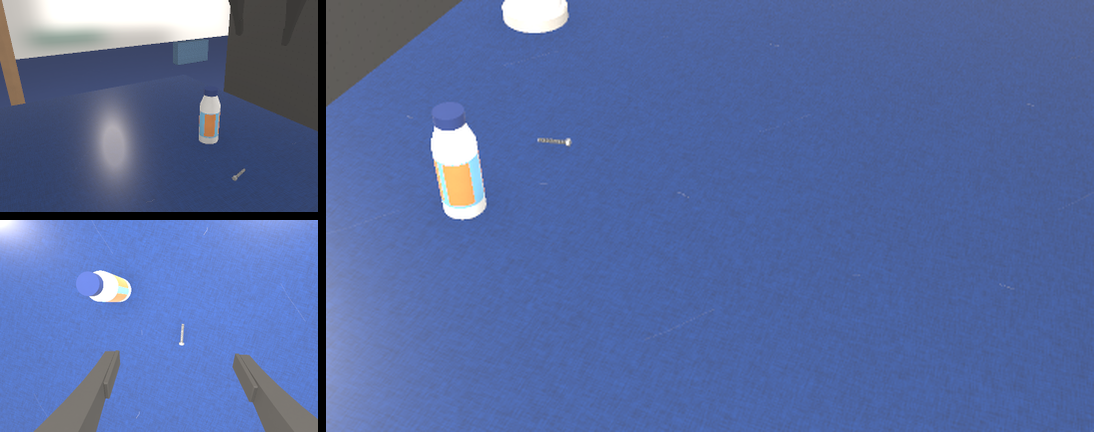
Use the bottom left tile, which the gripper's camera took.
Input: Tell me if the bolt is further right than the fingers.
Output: yes
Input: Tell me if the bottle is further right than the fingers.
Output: no
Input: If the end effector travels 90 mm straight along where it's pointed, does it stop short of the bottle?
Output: yes
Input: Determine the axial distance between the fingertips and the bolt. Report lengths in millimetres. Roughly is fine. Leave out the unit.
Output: 210
